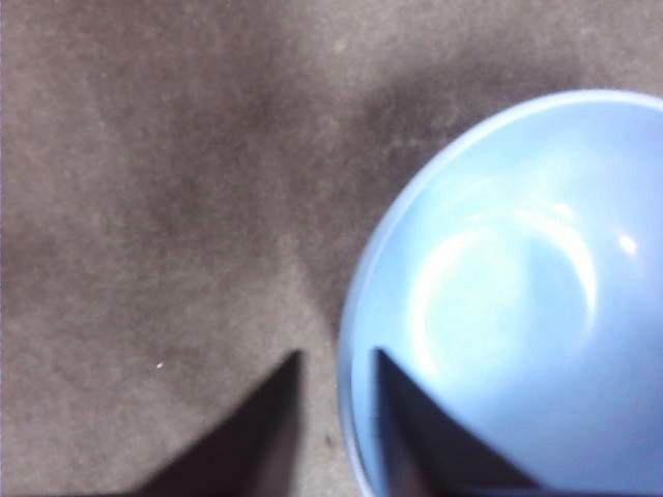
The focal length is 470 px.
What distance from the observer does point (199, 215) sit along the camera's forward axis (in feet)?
0.500

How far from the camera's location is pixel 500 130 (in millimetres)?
112

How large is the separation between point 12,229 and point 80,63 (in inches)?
2.14

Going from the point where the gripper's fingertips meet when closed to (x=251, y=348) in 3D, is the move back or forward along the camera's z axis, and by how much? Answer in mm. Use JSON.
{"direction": "forward", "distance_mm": 35}

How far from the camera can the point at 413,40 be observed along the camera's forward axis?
0.162m

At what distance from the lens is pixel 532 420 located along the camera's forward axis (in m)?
0.160

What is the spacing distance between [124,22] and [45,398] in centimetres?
11.9

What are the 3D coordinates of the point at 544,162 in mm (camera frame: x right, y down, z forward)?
(60, -25, 137)

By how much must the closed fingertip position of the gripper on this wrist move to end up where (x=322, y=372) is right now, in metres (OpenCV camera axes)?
(-0.007, 0.013, 0.039)

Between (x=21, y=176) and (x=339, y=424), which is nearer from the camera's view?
(x=21, y=176)

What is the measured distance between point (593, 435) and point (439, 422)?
0.102m

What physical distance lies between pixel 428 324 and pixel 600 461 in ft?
0.229

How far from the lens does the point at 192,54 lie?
14.9 centimetres

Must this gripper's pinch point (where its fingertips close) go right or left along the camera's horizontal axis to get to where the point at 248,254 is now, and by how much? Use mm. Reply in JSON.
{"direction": "left", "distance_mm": 31}

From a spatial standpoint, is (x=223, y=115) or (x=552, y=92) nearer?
(x=223, y=115)

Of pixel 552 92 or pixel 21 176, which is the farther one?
pixel 552 92

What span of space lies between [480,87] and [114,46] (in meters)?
0.121

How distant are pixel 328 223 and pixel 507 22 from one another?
0.314ft

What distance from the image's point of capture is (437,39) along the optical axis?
0.163 meters

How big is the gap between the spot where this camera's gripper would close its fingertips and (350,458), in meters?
0.024

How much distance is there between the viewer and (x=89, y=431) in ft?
0.492

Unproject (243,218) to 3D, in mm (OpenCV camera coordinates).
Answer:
(-31, -10, 155)

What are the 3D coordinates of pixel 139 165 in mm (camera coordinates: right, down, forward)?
(-63, -26, 148)

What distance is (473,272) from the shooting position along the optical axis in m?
0.157

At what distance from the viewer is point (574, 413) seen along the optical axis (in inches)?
6.30
